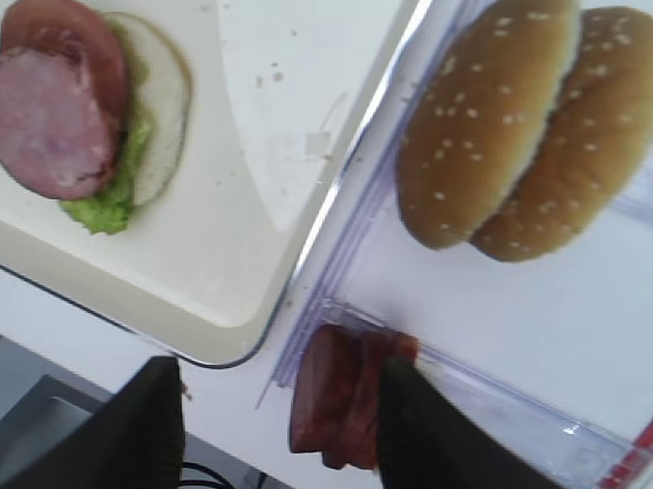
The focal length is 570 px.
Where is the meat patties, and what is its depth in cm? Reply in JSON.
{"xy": [342, 393], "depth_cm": 23.5}
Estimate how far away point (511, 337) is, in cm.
26.8
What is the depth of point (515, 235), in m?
0.182
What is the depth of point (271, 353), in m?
0.299
